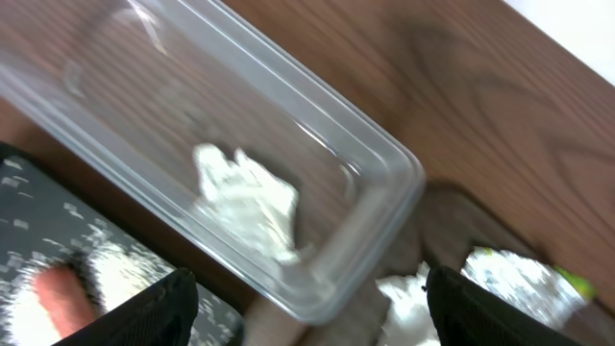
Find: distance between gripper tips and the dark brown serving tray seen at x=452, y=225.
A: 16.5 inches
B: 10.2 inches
B: 10.2 inches
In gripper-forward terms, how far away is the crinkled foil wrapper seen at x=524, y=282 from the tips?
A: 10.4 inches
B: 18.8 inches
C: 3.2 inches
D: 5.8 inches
D: 5.8 inches
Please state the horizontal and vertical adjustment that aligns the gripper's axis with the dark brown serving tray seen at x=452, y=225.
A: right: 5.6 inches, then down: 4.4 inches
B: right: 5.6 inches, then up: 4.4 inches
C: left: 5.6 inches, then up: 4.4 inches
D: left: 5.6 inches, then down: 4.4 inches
A: right: 5.6 inches, then down: 4.4 inches
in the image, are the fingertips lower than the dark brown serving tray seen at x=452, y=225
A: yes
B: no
A: yes
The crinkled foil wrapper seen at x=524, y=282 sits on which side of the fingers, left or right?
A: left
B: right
B: right
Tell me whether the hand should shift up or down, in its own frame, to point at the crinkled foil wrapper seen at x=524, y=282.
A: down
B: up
A: down
